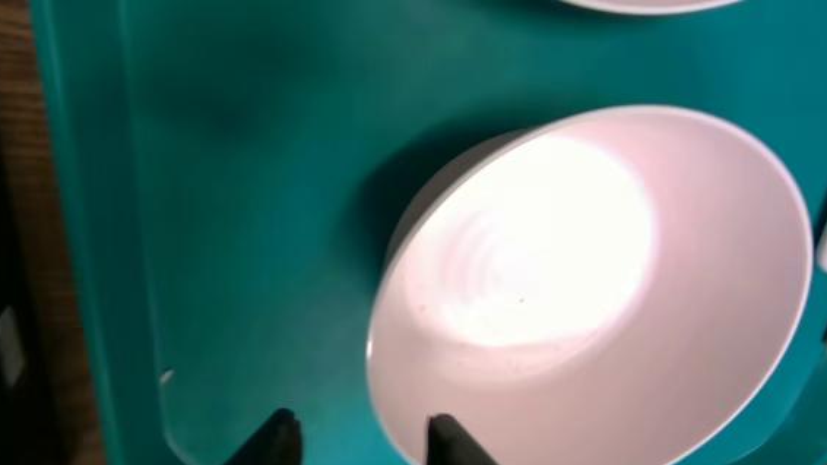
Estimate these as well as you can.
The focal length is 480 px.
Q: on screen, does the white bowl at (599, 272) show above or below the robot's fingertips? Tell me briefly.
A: The white bowl at (599, 272) appears above the robot's fingertips in the image.
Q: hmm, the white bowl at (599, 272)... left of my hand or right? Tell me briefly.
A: My answer: right.
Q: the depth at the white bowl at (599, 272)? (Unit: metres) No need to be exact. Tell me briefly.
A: Looks like 0.17 m.
